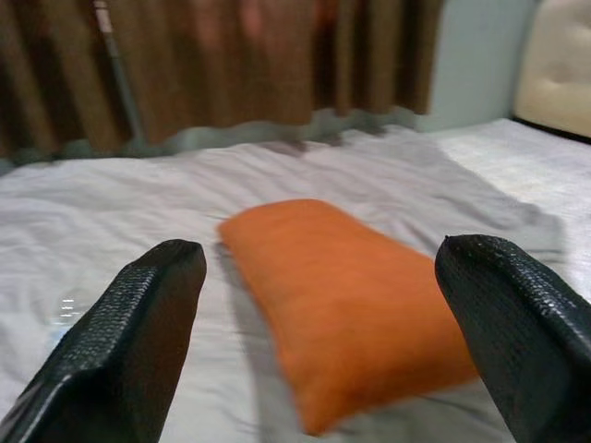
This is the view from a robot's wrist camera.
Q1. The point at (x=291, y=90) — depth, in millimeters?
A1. roughly 984 millimeters

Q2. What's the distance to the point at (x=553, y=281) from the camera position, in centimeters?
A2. roughly 7 centimeters

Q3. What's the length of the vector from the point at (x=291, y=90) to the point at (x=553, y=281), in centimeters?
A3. roughly 99 centimeters

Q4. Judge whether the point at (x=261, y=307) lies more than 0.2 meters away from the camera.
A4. yes

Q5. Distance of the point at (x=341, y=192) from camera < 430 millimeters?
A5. no

